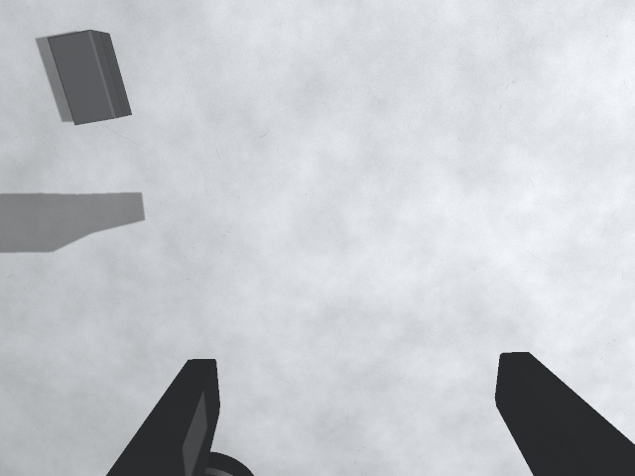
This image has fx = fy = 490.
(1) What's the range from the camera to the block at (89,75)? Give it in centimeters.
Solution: 28cm
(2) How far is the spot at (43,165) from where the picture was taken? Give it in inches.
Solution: 13in
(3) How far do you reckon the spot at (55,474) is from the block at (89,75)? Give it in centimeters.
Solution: 33cm
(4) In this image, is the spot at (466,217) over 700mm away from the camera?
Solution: no
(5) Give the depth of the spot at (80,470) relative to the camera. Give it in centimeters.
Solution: 40cm
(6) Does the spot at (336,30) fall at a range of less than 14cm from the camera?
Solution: no
